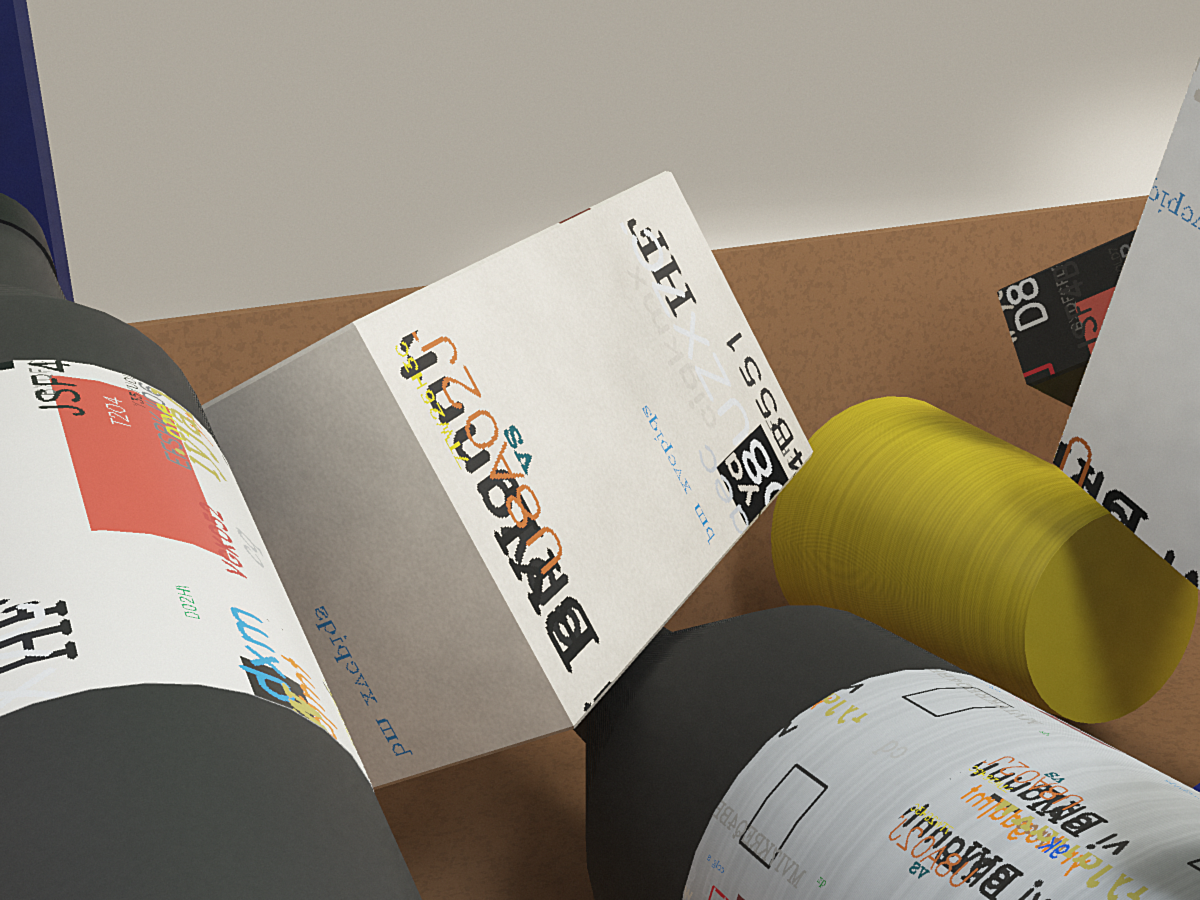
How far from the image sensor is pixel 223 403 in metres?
0.249

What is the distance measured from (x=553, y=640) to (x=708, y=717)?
2.8cm

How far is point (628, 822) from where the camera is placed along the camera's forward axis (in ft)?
0.801

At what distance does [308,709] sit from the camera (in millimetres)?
158

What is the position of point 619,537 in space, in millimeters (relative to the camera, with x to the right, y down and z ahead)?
(4, 16, 270)

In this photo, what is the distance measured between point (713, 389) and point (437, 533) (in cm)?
9.9

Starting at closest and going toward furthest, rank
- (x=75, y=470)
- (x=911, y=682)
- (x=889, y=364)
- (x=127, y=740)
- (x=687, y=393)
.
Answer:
(x=127, y=740) → (x=75, y=470) → (x=911, y=682) → (x=687, y=393) → (x=889, y=364)

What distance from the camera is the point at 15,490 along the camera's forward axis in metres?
0.173

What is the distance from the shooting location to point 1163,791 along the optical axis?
19.3 cm

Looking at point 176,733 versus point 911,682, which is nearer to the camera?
point 176,733

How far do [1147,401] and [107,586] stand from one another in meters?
0.220

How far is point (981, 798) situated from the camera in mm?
195

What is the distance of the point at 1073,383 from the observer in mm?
386

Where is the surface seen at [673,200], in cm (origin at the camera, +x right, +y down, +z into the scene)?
(1.7, -5.6, 33.5)

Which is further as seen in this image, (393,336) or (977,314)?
(977,314)

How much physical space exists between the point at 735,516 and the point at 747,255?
158 mm

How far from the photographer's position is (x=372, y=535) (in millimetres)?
245
